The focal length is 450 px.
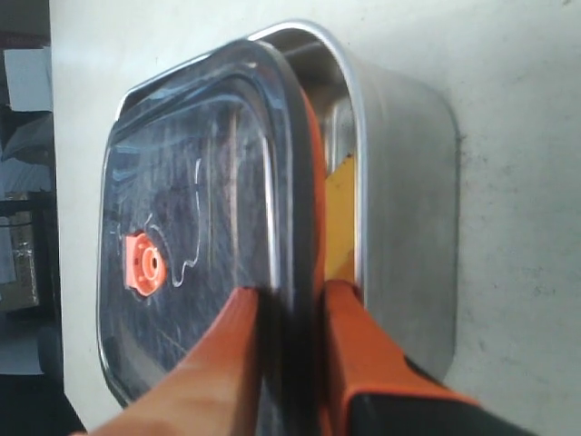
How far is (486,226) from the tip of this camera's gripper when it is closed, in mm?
73

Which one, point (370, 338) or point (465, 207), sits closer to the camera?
point (370, 338)

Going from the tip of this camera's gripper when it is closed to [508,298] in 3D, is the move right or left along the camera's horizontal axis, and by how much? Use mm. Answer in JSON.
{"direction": "right", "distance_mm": 68}

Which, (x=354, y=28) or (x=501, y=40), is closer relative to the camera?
(x=501, y=40)

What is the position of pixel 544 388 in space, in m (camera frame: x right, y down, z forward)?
(0.077, 0.057, 0.136)

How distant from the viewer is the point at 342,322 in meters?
0.093

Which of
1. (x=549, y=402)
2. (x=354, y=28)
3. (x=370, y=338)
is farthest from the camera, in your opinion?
(x=354, y=28)

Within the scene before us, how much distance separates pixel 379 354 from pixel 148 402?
40 millimetres

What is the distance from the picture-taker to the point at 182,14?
0.318m

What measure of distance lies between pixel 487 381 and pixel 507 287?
3.3 centimetres

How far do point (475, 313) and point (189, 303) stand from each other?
9.5 centimetres

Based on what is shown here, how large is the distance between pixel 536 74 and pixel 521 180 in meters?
0.031

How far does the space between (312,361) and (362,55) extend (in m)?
0.135

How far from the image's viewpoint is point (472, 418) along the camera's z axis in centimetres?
6.2

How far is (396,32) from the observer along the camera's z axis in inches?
6.84

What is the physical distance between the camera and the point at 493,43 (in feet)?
0.470

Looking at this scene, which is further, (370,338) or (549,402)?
(549,402)

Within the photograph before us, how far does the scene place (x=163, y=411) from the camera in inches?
2.60

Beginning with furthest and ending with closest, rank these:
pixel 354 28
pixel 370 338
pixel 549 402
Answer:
pixel 354 28, pixel 549 402, pixel 370 338

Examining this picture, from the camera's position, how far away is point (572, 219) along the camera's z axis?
128 mm

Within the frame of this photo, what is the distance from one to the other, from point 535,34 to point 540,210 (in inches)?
2.04

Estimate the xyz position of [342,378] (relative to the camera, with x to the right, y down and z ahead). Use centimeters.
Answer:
(0.9, 3.0, 7.5)

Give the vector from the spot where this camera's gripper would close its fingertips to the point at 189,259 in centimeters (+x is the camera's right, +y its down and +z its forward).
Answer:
(-3.4, -1.4, 2.5)

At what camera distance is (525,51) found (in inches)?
5.33

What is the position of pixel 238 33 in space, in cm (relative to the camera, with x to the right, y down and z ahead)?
(-3.0, -9.7, 26.3)

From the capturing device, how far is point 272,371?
9.6 centimetres

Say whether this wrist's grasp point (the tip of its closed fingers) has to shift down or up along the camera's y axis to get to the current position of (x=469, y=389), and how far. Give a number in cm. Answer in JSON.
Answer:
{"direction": "down", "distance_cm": 3.2}
